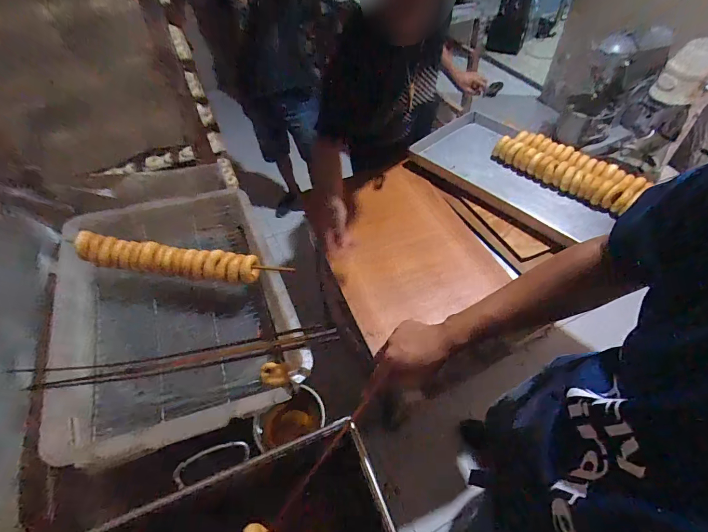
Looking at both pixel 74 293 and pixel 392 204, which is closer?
pixel 74 293

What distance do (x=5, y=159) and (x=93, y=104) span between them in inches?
17.88

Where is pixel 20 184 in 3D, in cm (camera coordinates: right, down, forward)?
(-85.0, -20.7, 94.5)

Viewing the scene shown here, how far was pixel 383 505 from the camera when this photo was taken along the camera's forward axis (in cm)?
58.3

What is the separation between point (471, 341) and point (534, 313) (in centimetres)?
9.7

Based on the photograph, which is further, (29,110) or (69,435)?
(29,110)

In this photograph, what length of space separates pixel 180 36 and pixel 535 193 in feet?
4.599

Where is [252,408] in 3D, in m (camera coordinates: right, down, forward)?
(-0.195, 0.272, 0.711)

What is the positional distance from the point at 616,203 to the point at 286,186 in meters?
1.448

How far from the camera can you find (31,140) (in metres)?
0.935

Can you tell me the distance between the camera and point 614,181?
3.508 feet

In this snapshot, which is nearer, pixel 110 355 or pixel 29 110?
pixel 110 355

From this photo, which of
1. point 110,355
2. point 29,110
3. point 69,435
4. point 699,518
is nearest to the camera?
point 699,518

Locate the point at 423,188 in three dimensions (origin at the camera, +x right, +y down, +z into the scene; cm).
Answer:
(21.7, -24.3, 115.9)

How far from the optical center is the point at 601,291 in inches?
19.43

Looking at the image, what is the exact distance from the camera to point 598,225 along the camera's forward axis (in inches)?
42.43

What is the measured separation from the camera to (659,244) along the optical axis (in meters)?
0.460

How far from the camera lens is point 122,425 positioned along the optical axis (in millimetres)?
762

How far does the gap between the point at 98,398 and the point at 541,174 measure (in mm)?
1300

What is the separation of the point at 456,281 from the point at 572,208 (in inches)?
17.97

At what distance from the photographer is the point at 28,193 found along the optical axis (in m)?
0.961

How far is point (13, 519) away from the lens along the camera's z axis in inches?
23.25

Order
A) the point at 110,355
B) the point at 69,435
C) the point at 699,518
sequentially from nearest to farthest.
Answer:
the point at 699,518
the point at 69,435
the point at 110,355
